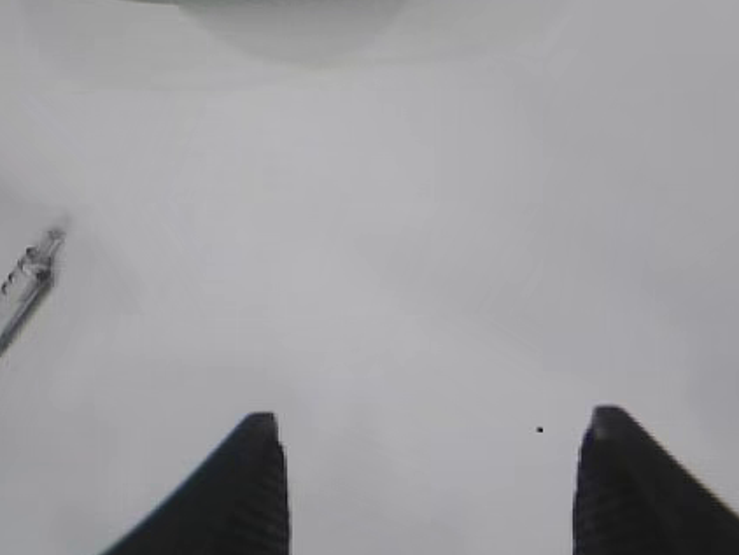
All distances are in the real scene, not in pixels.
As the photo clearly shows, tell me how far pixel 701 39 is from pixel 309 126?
0.502ft

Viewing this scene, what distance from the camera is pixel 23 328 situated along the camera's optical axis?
0.37m

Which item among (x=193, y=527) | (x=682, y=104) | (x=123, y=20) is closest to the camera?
(x=193, y=527)

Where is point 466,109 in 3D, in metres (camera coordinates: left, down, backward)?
(-0.038, -0.065, -0.329)

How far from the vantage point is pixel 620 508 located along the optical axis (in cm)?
9.5

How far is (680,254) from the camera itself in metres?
0.32

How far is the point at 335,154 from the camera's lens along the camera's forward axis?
34.0 cm

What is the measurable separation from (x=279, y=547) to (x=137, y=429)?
10.55 inches

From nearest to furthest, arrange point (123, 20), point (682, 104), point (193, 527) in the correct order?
point (193, 527) → point (682, 104) → point (123, 20)

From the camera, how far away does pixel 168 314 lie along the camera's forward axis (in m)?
0.36

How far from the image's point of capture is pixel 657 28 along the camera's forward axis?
31.4cm

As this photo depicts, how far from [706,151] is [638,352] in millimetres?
81

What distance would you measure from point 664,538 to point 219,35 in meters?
0.30

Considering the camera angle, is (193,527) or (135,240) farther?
(135,240)

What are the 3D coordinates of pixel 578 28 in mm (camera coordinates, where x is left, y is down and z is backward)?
(-79, -94, -319)

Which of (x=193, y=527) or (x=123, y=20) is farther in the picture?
(x=123, y=20)

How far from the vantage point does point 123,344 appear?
14.31 inches

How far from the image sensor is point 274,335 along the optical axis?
0.35 meters

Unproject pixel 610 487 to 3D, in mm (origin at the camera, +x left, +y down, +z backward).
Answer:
(-28, 24, -99)

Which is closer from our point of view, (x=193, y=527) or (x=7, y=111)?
(x=193, y=527)

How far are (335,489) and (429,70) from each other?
0.17 m

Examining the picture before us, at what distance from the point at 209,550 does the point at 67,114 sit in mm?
306

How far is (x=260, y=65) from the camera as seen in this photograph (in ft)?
1.12
